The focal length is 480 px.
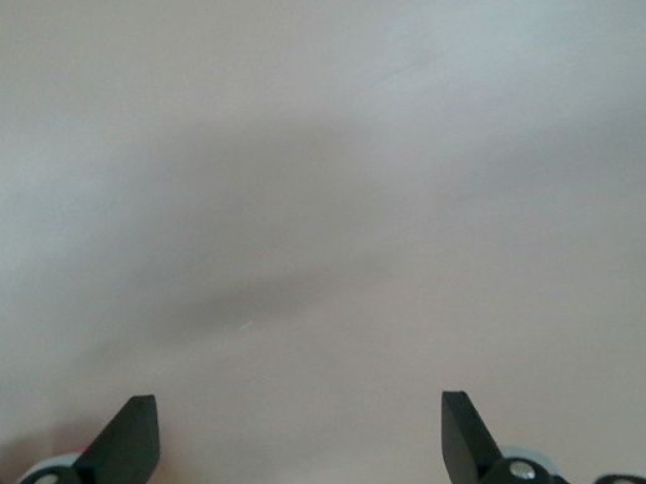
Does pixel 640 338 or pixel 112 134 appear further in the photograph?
pixel 640 338

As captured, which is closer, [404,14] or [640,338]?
[404,14]

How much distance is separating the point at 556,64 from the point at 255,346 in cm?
30.8

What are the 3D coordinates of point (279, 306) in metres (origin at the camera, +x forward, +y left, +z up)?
(0.382, 0.034, -0.050)

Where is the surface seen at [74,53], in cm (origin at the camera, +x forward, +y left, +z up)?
(33.7, 17.5, 13.3)

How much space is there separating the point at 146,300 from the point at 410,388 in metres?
0.224

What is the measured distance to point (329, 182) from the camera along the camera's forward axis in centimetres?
35.5

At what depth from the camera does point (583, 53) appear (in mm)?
327

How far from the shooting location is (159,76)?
0.339 metres

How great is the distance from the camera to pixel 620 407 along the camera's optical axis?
1.310 feet

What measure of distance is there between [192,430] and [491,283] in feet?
0.904

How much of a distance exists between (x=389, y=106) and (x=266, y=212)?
11.9 centimetres

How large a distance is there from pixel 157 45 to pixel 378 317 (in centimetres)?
25.8

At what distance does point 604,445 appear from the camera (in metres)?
0.409

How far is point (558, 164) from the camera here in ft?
1.140

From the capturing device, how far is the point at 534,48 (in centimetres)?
32.7

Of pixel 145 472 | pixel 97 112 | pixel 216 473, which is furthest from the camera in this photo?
pixel 216 473

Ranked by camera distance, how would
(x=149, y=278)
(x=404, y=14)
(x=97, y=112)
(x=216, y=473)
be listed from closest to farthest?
(x=404, y=14), (x=97, y=112), (x=149, y=278), (x=216, y=473)

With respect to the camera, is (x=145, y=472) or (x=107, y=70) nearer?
(x=145, y=472)

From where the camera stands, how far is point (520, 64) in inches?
12.99

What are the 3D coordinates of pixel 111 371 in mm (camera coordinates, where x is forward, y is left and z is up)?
(400, 173, -106)

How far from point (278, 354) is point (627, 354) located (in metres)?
0.283

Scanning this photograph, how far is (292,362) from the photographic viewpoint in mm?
394
